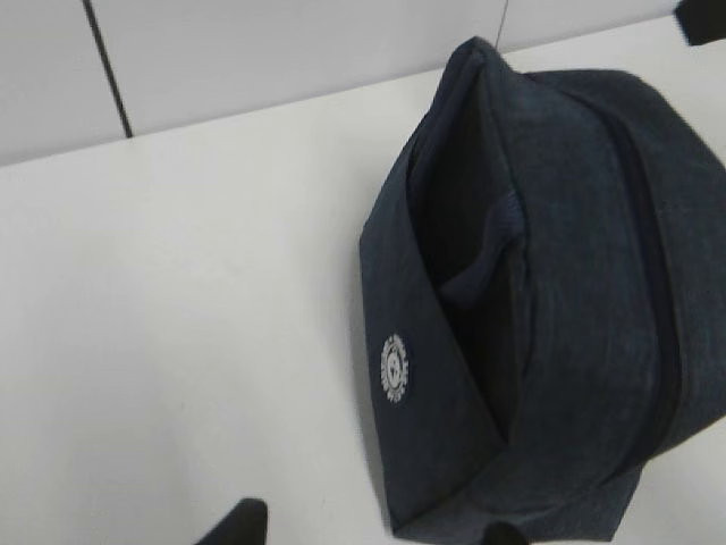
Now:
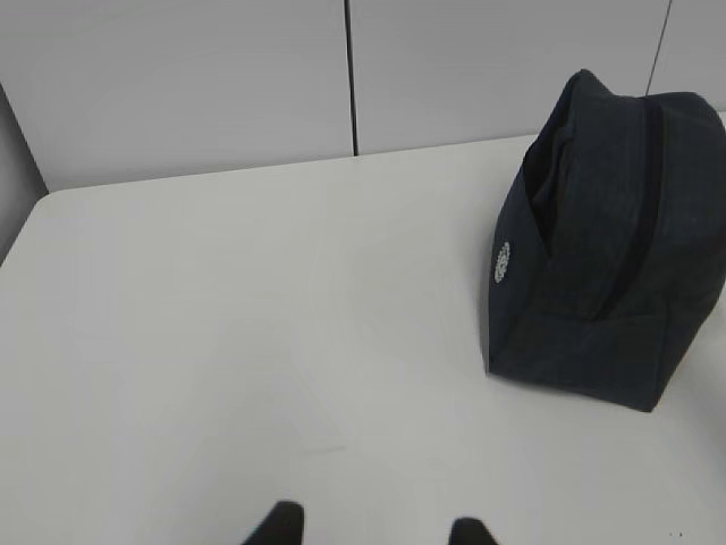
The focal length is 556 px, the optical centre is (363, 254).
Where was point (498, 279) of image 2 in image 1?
[391, 394]
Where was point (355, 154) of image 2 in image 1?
[129, 136]
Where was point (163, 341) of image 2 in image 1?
out of view
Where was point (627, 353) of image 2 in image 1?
[595, 505]
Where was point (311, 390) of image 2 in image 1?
out of view
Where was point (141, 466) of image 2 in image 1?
out of view
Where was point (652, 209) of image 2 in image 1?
[675, 362]
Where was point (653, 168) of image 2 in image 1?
[665, 278]
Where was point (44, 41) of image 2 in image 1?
out of view
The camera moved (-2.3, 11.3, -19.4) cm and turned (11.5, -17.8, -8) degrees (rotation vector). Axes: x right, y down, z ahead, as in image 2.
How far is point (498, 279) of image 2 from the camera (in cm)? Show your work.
Same point in image 1: (391, 394)
Lens distortion: small
Without the rotation = (391, 394) rotated by (-11.5, 17.8, 8) degrees = (550, 551)
Parallax in y = 551 - 279 = 272 px
Pixels from centre = 551 - 254 = 297 px
Depth = (focal length * move down - pixels from centre * move ahead) / parallax = (556 * 11.3 - 297 * (-19.4)) / 272 = (6282.8 - (-5761.8)) / 272 = 12044.6 / 272 = 44.3 cm
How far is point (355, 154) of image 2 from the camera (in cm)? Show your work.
Same point in image 1: (129, 136)
Lens distortion: small
Without the rotation = (129, 136) rotated by (-11.5, 17.8, 8) degrees = (326, 237)
Parallax in y = 237 - 154 = 83 px
Pixels from centre = 237 - 254 = -17 px
Depth = (focal length * move down - pixels from centre * move ahead) / parallax = (556 * 11.3 - (-17) * (-19.4)) / 83 = (6282.8 - 329.8) / 83 = 5953 / 83 = 71.7 cm
